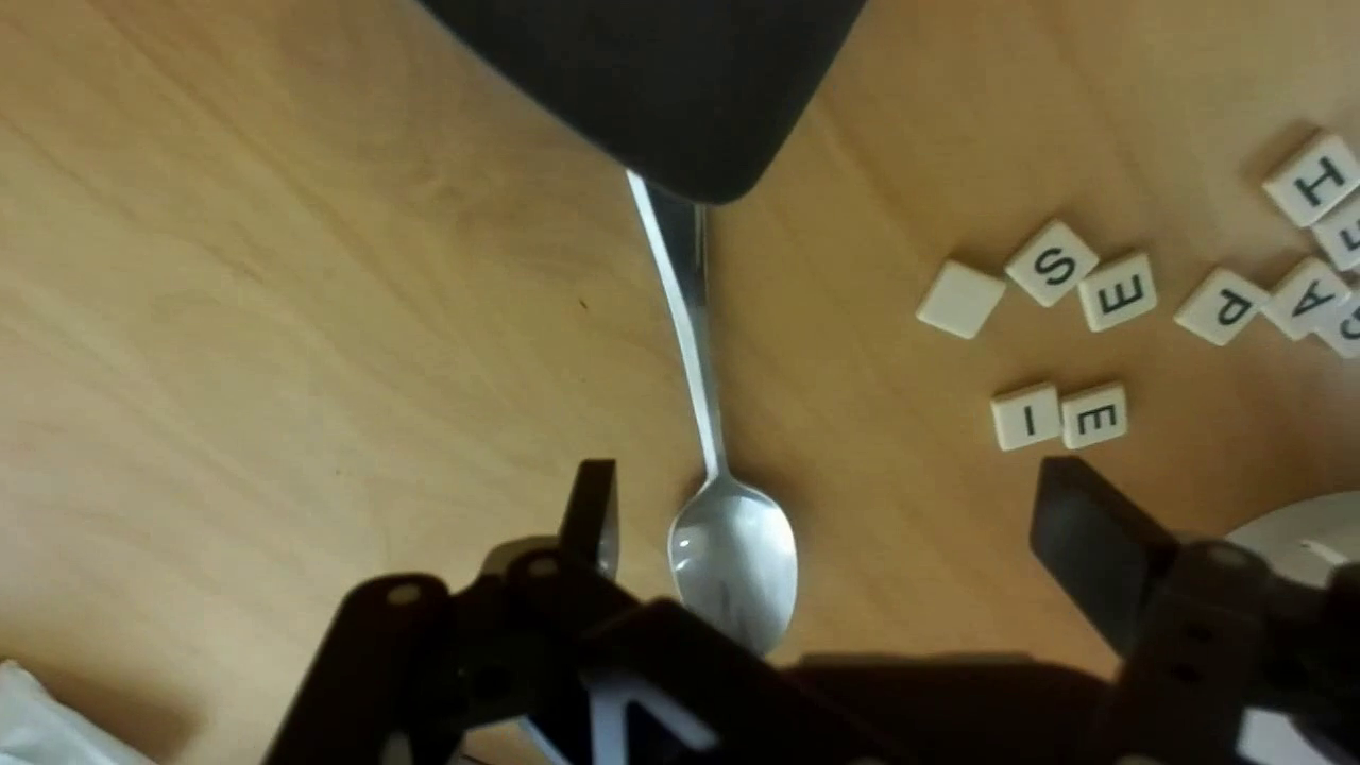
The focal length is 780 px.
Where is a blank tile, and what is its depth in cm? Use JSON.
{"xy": [961, 301], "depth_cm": 21.7}
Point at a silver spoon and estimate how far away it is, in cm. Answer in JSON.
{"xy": [734, 554], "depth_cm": 25.2}
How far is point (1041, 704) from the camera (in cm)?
8.8
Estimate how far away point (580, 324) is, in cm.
22.0
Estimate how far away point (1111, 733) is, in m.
0.074
